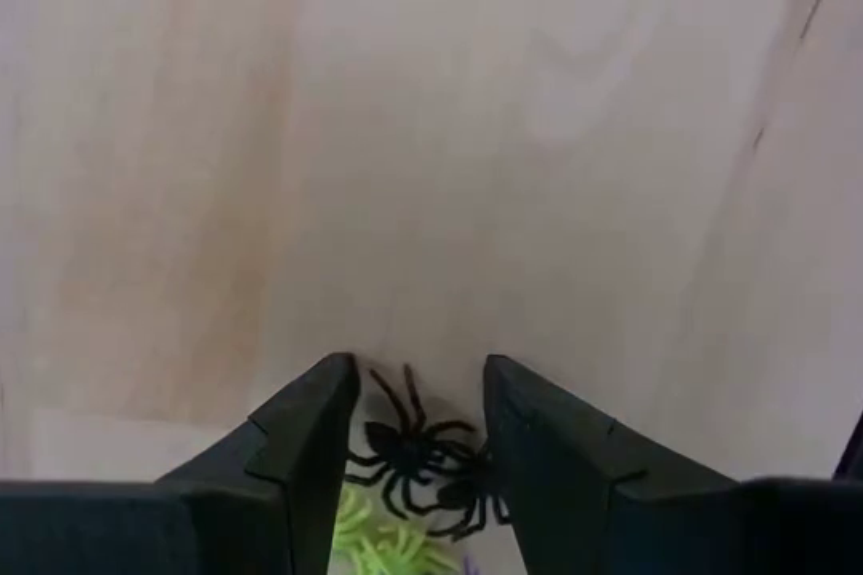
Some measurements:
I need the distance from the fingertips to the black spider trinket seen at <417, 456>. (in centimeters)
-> 1.7 cm
